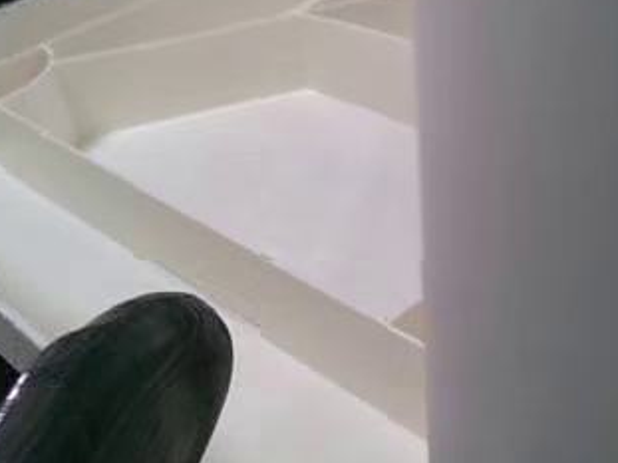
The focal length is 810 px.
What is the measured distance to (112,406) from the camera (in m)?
0.072

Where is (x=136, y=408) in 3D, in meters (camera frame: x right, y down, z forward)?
(-0.015, 0.016, 0.074)

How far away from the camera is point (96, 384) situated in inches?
2.86

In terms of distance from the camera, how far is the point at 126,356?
0.077 metres

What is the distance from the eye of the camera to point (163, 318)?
3.39 inches

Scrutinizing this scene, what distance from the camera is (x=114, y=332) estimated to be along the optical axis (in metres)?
0.081

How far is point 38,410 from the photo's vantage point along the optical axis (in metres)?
0.069

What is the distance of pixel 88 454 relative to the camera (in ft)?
0.220

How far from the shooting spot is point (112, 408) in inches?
2.82

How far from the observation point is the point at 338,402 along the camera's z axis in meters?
0.145
